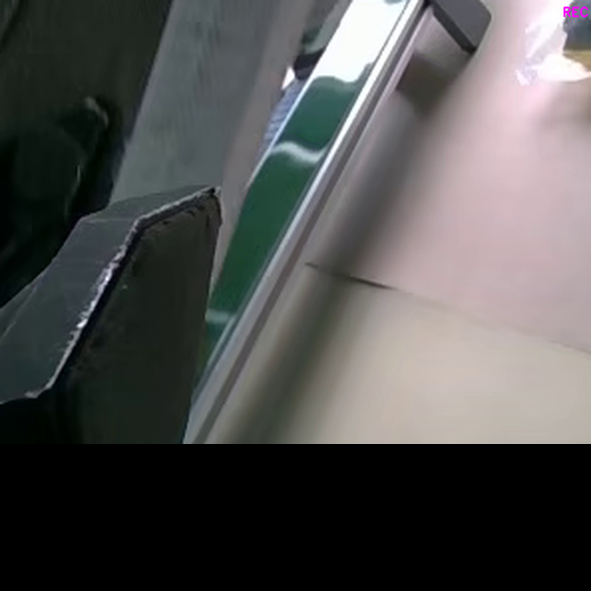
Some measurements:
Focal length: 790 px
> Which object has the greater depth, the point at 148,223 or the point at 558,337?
the point at 558,337
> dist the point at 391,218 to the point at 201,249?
434 millimeters
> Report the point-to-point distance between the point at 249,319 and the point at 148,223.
373 millimeters
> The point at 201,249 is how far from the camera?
98 millimeters
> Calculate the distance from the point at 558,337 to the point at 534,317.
21 millimeters
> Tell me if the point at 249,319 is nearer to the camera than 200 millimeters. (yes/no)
no
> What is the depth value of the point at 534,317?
380 millimeters
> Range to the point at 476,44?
587 millimeters
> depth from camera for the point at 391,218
525 millimeters
